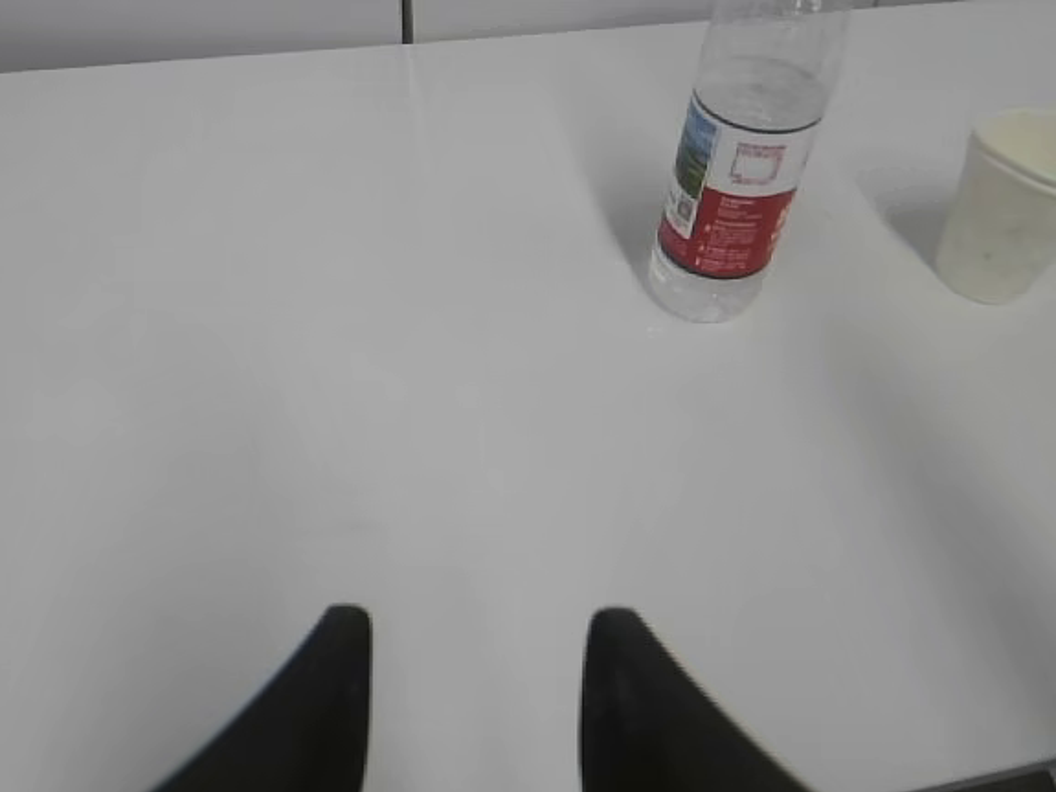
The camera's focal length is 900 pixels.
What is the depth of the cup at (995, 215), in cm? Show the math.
True span ~ 9.7 cm
Edges: (995, 116), (995, 304)
Apparent span = 304 - 116 = 188 px
Depth = focal length * true span / apparent span = 900 * 9.7 / 188 = 46.4 cm
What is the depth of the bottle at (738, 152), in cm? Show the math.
True span ~ 5.8 cm
Edges: (680, 138), (803, 169)
Apparent span = sqrt((803 - 680)**2 + (169 - 138)**2) = 127 px
Depth = focal length * true span / apparent span = 900 * 5.8 / 127 = 41.1 cm
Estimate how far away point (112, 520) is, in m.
0.402
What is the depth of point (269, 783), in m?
0.077
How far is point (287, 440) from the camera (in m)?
0.432
